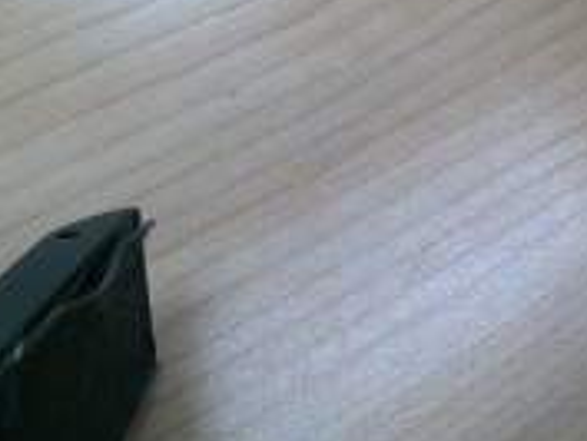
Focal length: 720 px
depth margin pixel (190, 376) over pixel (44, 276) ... 2.8 centimetres.
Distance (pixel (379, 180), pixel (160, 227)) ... 3.5 centimetres.
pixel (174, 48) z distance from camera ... 13.1 centimetres.
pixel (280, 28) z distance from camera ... 13.2 centimetres.
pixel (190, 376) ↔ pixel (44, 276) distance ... 3.4 centimetres.
